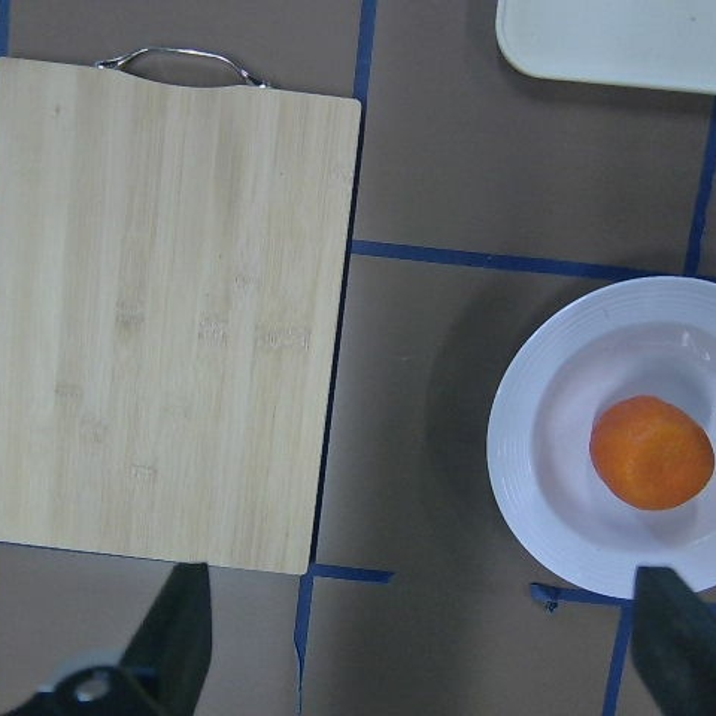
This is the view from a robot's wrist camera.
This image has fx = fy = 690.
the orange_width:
77 mm.
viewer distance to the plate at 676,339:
469 mm.
